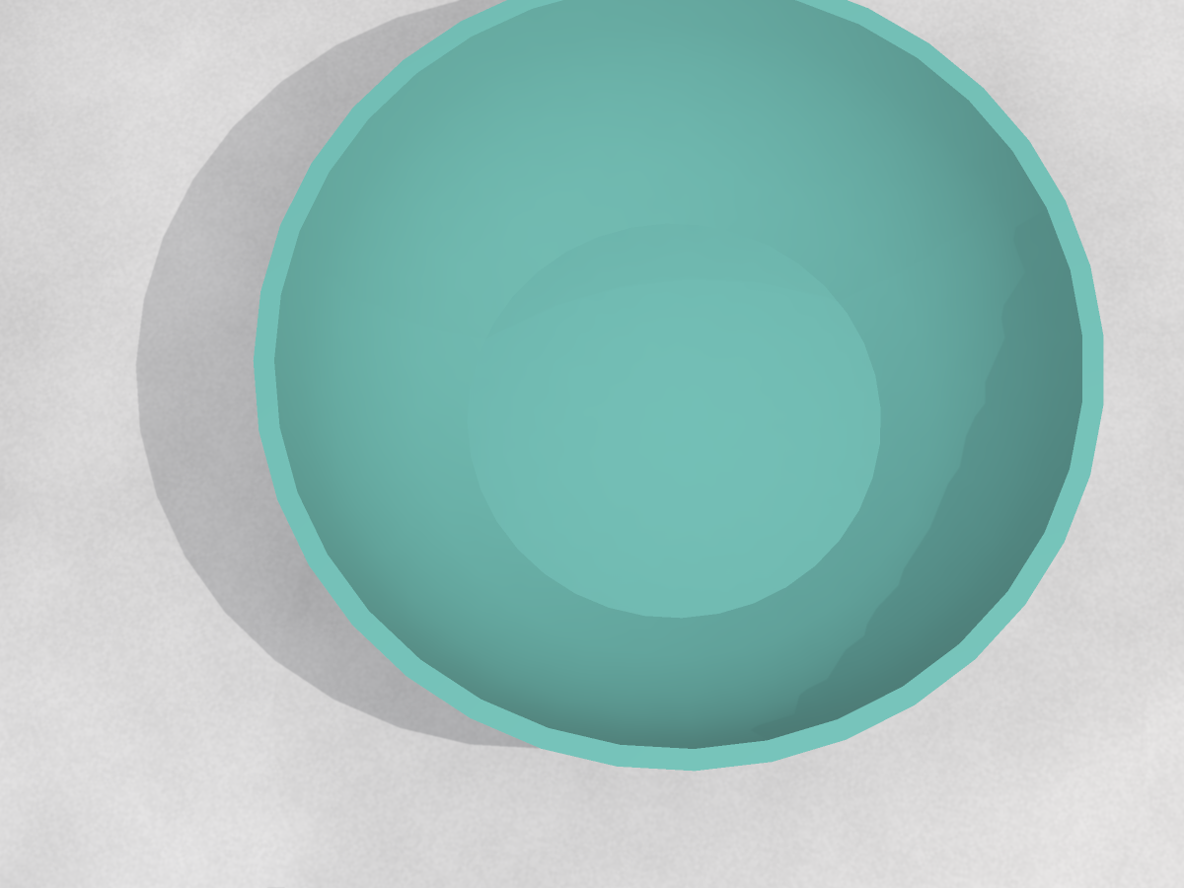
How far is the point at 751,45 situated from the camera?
0.37m

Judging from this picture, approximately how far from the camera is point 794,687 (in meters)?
0.35

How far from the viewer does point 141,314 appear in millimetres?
390

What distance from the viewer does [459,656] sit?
0.35 m

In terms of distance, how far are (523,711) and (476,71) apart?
9.9 cm

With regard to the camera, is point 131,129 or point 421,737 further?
point 131,129

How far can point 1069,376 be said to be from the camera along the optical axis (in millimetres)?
350

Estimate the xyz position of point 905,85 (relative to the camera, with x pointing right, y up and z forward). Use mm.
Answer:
(47, 54, 366)

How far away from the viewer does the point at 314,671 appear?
0.37 metres

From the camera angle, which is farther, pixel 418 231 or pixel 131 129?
pixel 131 129

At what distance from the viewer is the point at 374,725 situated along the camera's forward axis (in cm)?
37.0

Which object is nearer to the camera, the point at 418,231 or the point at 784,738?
the point at 784,738

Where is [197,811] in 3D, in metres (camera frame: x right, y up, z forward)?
(-0.059, -0.055, 0.367)

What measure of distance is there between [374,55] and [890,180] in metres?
0.09

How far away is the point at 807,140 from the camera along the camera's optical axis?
38.0cm

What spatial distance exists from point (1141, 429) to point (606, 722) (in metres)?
0.10

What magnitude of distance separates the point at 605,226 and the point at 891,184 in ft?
0.15
